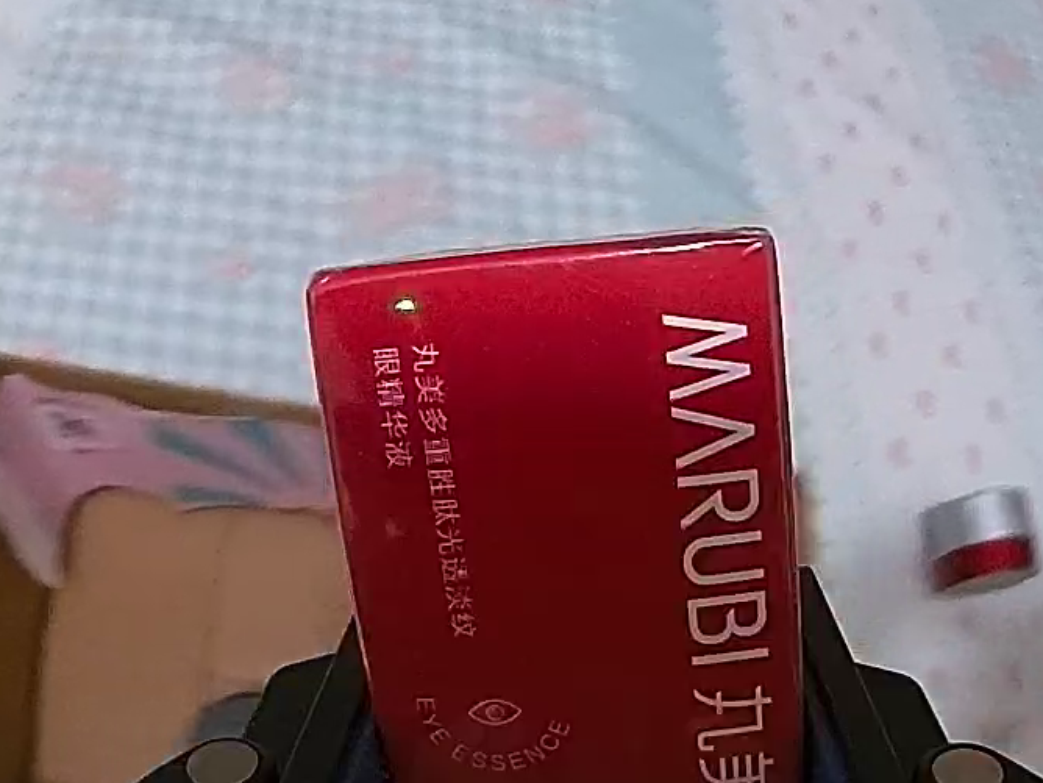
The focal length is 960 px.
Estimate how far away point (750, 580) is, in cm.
8.5
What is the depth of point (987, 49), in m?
0.701
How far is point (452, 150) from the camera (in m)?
0.534
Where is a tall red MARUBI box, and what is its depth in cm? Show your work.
Location: (559, 436)
Edges: (370, 688), (798, 652)
Size in the image = sqrt((798 - 370)^2 + (688 - 652)^2) = 430 px
Physical size: about 4.1 cm
Distance from the camera = focal length * physical size / size in the image = 960 * 4.1 / 430 = 9.2 cm
